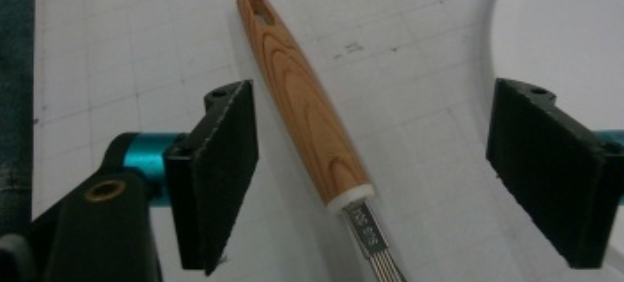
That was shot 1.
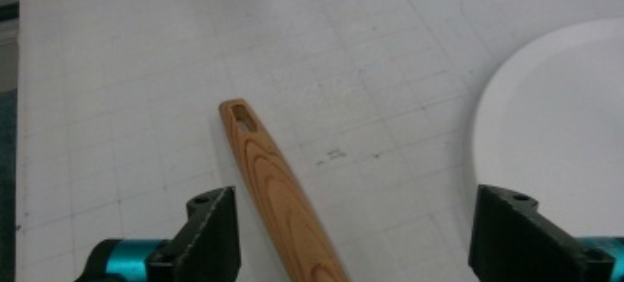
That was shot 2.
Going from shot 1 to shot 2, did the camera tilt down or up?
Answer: up
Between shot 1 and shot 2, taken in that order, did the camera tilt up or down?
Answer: up
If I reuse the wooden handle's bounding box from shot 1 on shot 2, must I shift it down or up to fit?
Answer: down
